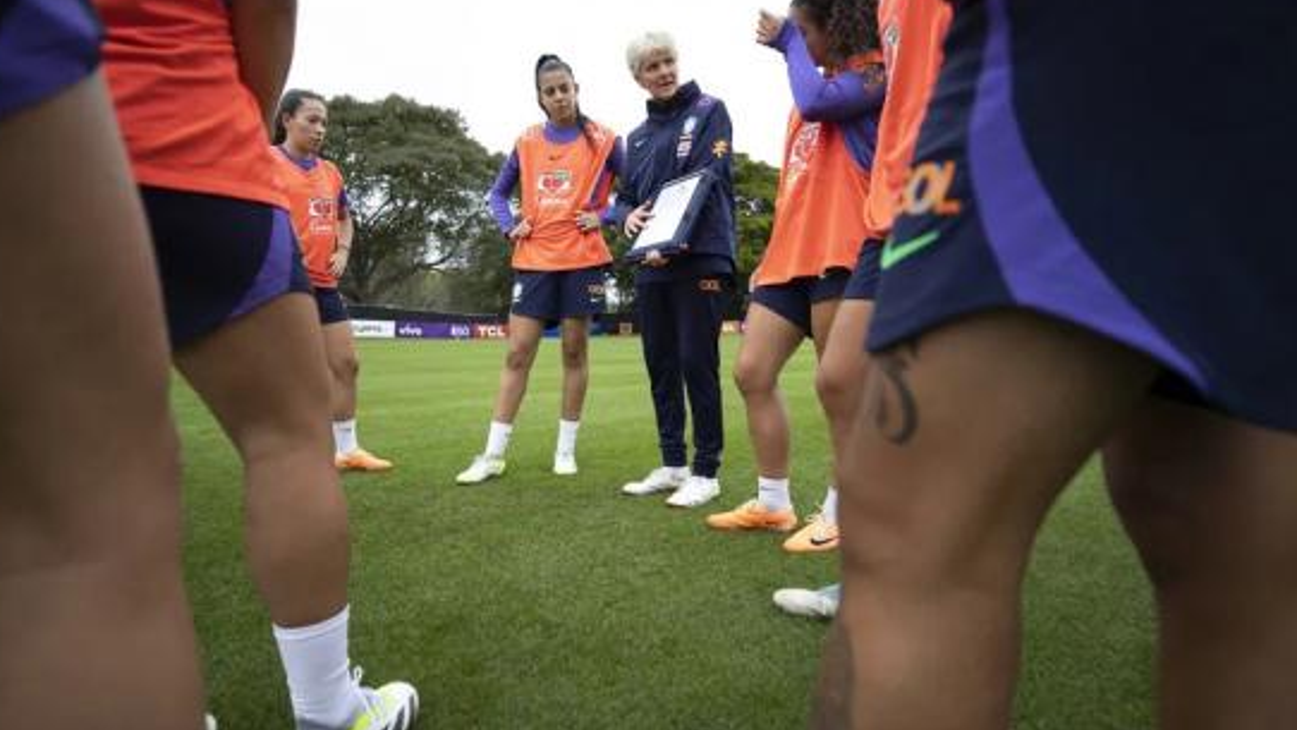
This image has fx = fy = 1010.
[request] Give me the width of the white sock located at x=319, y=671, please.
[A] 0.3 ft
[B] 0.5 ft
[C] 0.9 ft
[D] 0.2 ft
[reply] A
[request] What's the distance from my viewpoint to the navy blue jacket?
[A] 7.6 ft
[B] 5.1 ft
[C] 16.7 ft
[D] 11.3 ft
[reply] D
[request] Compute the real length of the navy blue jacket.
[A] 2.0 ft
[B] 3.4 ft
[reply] A
